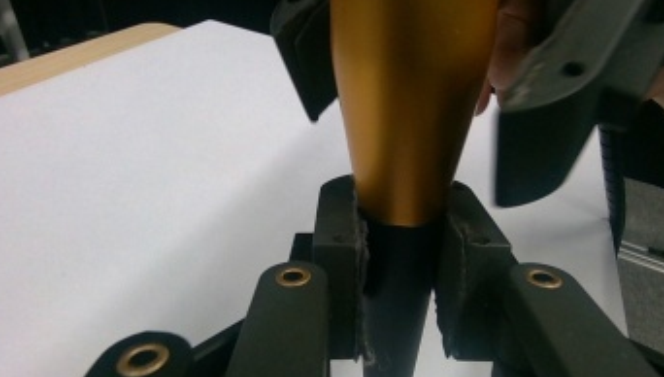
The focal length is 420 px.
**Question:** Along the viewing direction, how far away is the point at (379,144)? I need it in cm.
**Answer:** It's roughly 7.5 centimetres from the lens.

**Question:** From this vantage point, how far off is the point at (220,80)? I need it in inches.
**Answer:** I'd estimate 17.1 inches.

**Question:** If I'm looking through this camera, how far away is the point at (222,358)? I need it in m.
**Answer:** Depth: 0.066 metres.

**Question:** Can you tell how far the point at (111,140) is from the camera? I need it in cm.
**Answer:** 33.7 centimetres or so.

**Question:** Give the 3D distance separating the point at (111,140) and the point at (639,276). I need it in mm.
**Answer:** ~1292 millimetres

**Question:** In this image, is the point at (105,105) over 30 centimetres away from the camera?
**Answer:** Yes.

